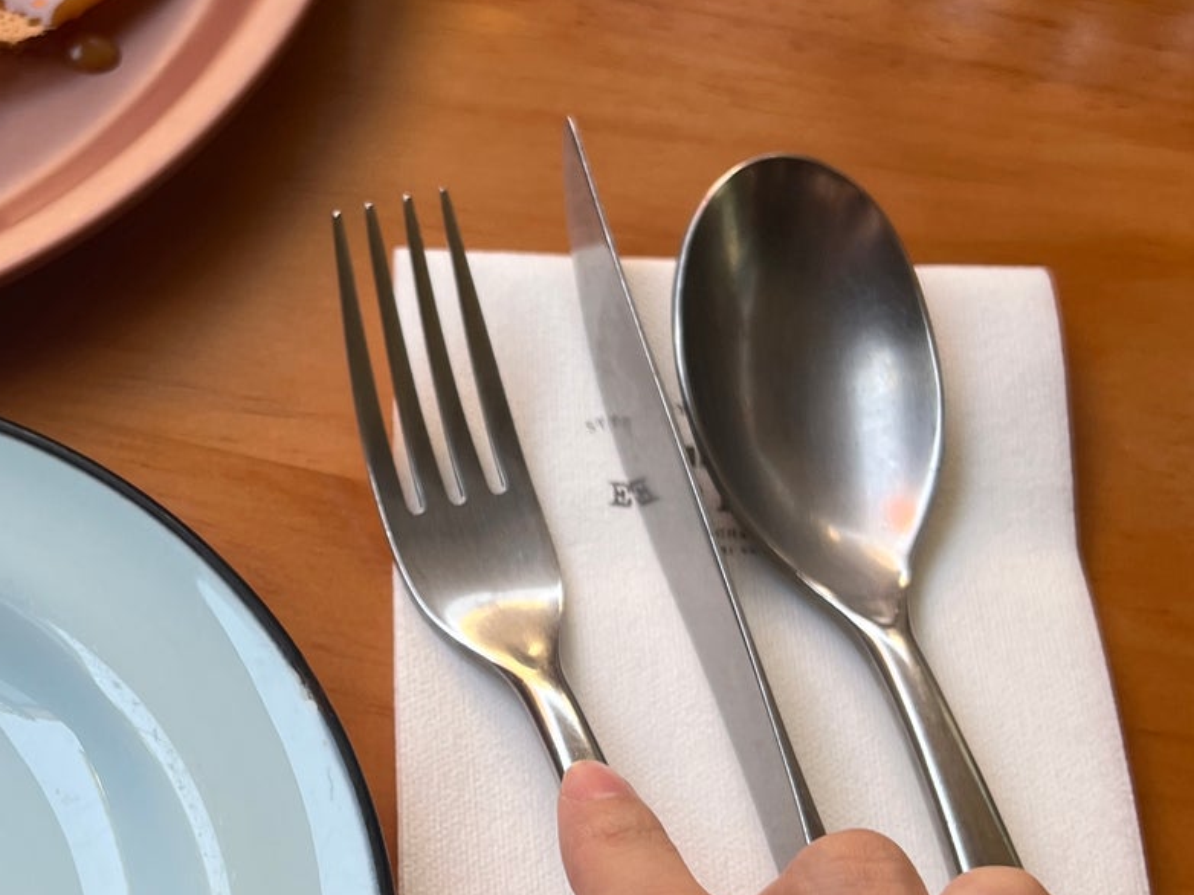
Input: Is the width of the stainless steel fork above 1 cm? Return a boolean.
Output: True
